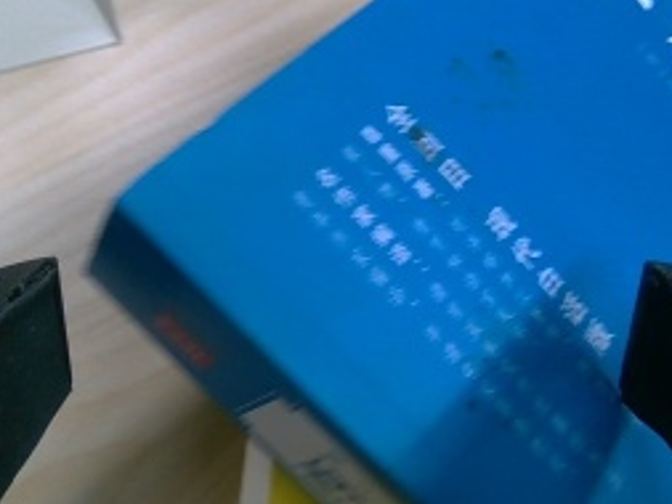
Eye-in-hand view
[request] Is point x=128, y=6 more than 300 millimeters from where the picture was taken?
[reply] no
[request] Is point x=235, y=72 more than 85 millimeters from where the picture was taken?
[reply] yes
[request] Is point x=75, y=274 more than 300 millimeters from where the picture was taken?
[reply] no
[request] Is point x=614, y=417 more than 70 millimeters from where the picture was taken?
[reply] yes
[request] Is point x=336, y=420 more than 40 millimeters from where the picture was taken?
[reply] yes
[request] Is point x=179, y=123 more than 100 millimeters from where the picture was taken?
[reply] yes
